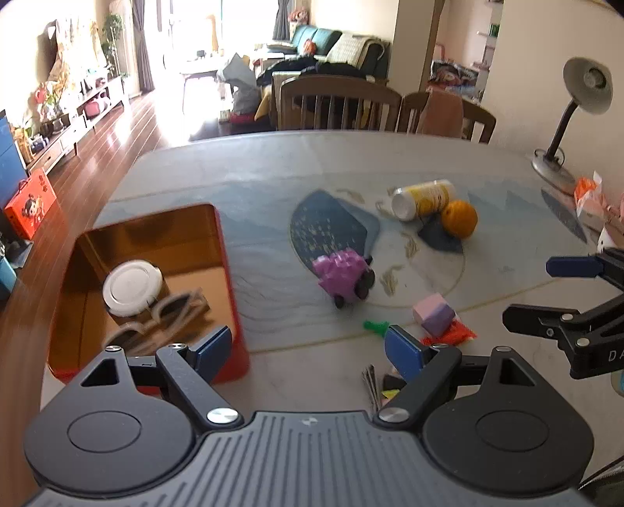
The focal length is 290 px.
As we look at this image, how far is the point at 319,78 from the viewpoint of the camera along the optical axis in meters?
0.889

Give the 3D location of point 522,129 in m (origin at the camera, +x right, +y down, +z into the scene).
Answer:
(0.864, -0.527, 0.854)

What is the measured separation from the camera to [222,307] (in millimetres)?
287

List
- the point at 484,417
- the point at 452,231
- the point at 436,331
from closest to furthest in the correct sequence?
the point at 484,417 → the point at 436,331 → the point at 452,231

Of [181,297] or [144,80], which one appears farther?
[144,80]

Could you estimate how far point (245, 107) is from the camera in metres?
2.181

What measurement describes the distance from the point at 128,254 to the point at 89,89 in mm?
3799

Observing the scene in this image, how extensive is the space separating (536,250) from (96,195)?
235.0 cm

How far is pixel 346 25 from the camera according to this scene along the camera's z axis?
86.51 inches

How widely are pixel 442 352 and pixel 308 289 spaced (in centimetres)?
22.5

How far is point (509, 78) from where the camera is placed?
818mm

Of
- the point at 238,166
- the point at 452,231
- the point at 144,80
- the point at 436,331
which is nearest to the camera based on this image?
the point at 436,331

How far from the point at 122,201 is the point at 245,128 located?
7.082 ft

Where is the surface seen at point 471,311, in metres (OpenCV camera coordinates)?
(0.191, 0.060, 0.299)

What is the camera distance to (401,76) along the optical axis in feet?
5.850

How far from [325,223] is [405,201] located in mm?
114

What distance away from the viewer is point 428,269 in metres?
0.341

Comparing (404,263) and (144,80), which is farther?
(144,80)

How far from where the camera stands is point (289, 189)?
0.436 meters

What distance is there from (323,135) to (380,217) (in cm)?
27.9

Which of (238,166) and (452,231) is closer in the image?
(452,231)

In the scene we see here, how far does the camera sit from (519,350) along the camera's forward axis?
262 mm

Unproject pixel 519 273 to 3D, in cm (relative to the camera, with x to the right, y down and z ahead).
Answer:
(30.7, 1.9, 34.5)
